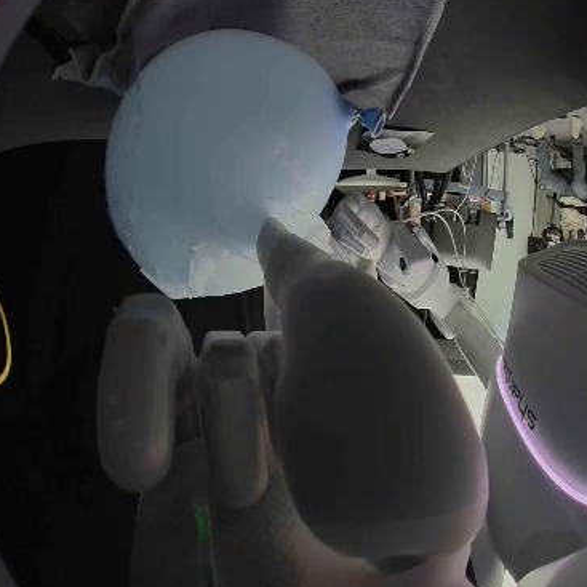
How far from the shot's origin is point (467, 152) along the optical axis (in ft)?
1.165

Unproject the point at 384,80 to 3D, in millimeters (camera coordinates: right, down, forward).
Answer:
(98, -199, 189)

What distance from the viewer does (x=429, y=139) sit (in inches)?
13.72

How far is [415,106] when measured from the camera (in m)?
0.242

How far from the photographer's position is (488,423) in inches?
8.41

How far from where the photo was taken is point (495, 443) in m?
0.186

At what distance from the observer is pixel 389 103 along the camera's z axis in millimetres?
239

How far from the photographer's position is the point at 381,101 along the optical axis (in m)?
0.240

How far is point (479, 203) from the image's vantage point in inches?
41.14

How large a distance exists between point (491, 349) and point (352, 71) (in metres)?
0.571

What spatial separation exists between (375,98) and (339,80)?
0.224ft

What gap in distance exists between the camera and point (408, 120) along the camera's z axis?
0.953ft

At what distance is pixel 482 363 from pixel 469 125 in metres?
0.447

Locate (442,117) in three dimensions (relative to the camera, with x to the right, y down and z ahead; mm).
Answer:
(229, -233, 250)

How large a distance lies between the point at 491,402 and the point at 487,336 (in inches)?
11.26

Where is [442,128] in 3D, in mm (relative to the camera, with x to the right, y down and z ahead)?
(257, -245, 286)

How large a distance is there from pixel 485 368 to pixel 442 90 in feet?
1.657
